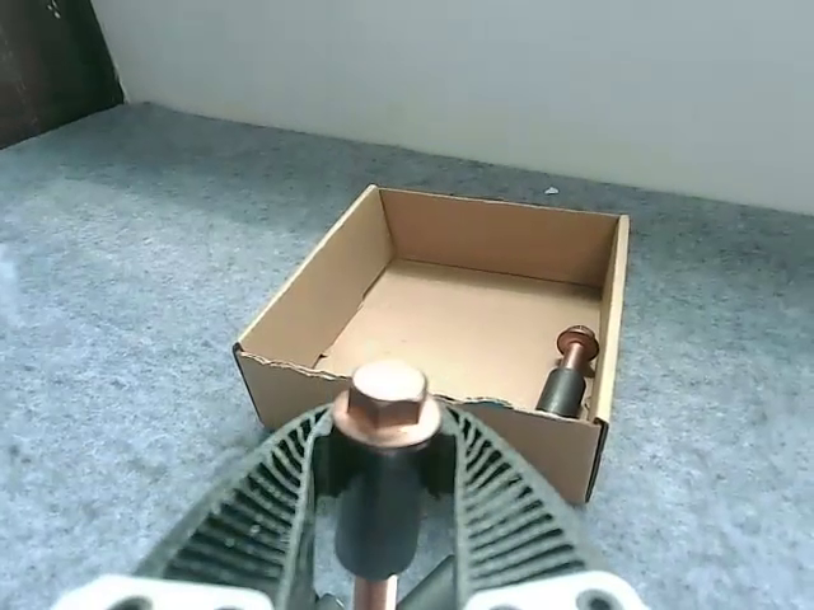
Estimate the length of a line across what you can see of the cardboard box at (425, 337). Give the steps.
Real size ≈ 15.2 cm
Edge pixels: (257, 317), (616, 361)
Size in the image = sqrt((616 - 257)^2 + (361 - 317)^2) = 362 px
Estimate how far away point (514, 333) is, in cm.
31.3
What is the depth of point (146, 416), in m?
0.283
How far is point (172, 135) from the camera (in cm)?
59.4
